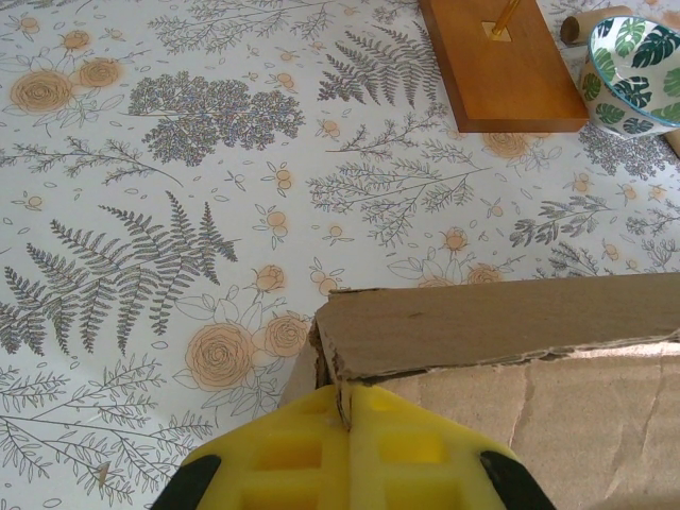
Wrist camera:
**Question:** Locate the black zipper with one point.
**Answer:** can't see any black zipper

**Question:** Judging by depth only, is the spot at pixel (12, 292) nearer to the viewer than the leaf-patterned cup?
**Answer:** yes

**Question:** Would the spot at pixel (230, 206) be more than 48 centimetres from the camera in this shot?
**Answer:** no

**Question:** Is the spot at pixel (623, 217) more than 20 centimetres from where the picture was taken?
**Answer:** yes

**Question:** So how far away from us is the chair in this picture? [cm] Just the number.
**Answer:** can't see any chair

